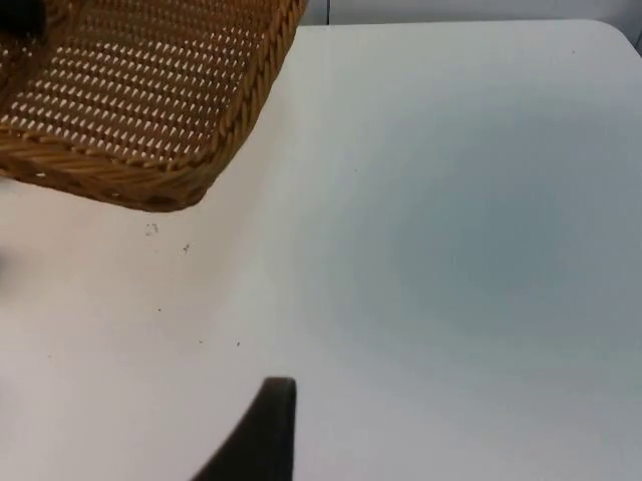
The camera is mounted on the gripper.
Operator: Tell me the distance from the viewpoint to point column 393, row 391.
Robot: Somewhere near 0.423 meters.
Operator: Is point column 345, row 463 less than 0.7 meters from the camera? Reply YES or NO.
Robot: YES
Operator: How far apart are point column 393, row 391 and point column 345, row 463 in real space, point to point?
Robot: 0.061 meters or so.
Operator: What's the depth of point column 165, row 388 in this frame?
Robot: 0.424 meters from the camera.
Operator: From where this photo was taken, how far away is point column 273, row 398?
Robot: Point column 273, row 398 sits about 0.105 meters away.
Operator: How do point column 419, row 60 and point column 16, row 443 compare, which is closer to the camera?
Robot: point column 16, row 443
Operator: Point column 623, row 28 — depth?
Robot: Roughly 0.806 meters.
